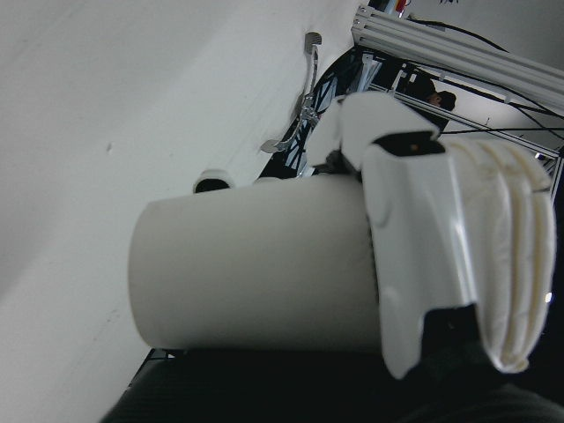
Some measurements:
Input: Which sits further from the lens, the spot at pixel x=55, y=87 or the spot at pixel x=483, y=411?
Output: the spot at pixel x=55, y=87
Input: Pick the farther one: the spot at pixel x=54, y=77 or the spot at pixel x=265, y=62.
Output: the spot at pixel x=265, y=62
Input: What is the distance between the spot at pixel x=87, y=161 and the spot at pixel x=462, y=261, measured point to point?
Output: 241 mm
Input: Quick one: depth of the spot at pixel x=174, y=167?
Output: 356 mm
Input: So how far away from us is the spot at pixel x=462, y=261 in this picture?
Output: 77 mm
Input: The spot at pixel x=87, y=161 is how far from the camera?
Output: 256 mm
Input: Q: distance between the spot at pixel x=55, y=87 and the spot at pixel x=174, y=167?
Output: 148 mm
